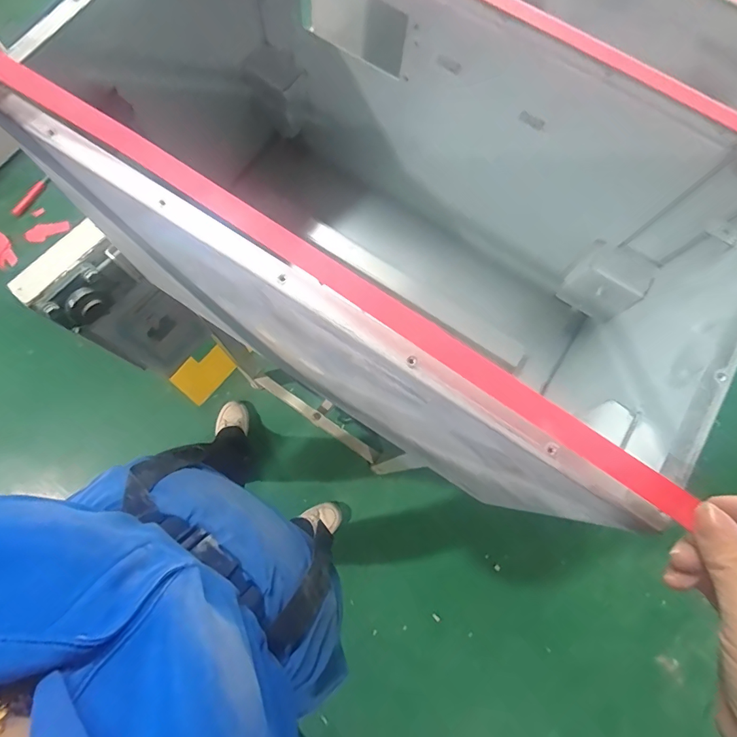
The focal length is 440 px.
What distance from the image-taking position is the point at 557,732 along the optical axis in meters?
1.146

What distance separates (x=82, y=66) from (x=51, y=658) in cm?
42.2

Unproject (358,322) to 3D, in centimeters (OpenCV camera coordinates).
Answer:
(-0.7, -2.8, 26.7)

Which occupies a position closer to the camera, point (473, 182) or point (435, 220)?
point (473, 182)

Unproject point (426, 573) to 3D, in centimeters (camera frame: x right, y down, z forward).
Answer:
(15.9, 56.9, 124.1)

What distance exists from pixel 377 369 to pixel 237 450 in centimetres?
102.8

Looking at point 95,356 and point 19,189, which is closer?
point 19,189

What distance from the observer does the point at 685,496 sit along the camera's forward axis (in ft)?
0.766

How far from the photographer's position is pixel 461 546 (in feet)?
4.054

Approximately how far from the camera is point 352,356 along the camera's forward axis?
11.92 inches

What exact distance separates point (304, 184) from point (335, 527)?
2.948ft

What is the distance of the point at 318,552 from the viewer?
0.513m

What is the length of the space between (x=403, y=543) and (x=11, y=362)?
3.916ft

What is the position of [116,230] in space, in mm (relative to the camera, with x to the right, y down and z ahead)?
(-256, -140, 432)

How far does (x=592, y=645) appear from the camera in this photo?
4.081ft

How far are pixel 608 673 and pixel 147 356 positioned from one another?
4.504 ft

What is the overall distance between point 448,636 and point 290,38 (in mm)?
1391

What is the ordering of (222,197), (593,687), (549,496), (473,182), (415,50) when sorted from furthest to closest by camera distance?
(593,687), (473,182), (415,50), (549,496), (222,197)

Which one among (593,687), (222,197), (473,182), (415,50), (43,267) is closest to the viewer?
(222,197)

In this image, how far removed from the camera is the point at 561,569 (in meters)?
1.194

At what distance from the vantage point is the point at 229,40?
1.562ft

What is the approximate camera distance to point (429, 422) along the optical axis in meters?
0.346

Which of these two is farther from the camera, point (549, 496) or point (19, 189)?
point (19, 189)
